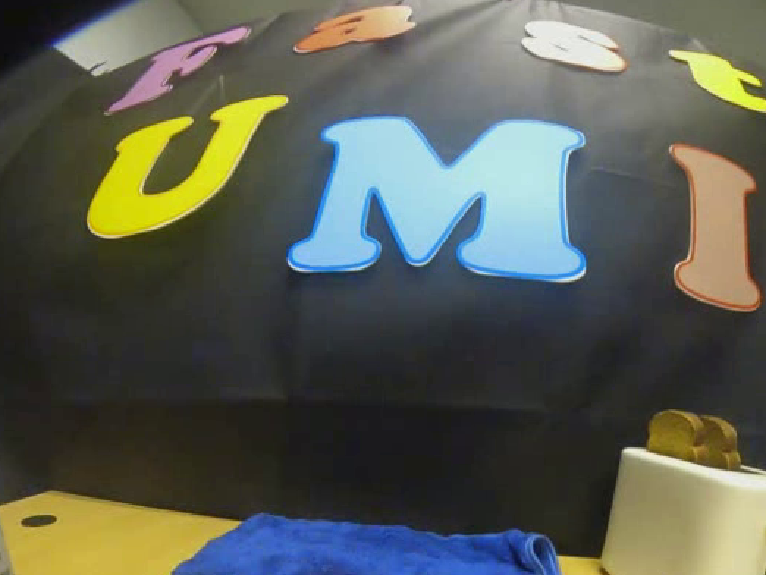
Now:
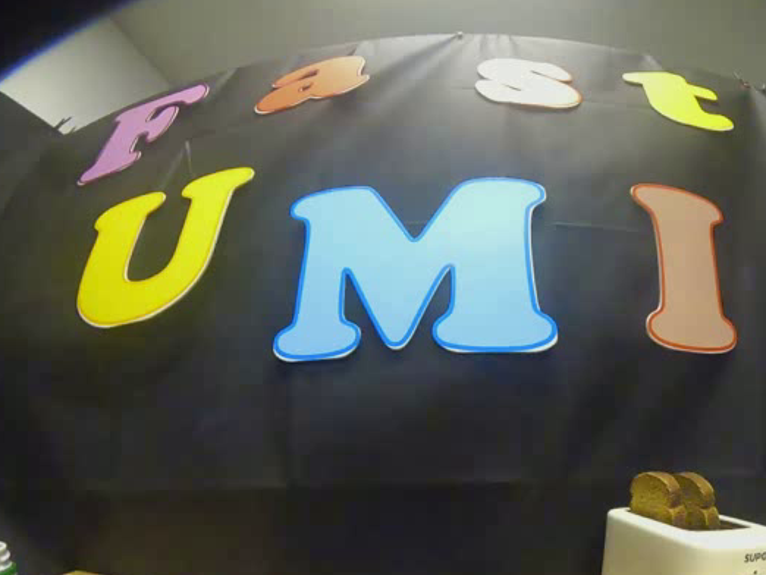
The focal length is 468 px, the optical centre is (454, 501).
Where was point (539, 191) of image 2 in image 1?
[578, 137]
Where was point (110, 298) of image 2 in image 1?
[122, 210]
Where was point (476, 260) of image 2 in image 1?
[508, 190]
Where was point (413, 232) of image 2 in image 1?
[446, 160]
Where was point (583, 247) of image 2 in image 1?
[617, 193]
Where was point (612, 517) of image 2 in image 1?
[627, 455]
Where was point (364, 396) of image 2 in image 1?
[378, 312]
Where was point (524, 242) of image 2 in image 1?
[559, 180]
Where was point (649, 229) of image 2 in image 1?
[684, 186]
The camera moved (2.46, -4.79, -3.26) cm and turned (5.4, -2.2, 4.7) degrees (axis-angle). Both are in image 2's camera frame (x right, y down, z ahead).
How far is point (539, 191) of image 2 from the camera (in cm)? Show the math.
Same point in image 1: (578, 137)
Lens distortion: too large to triangulate
Depth ≈ 52.8 cm
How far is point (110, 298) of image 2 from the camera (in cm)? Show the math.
Same point in image 1: (122, 210)
Lens distortion: too large to triangulate
Depth ≈ 52.5 cm
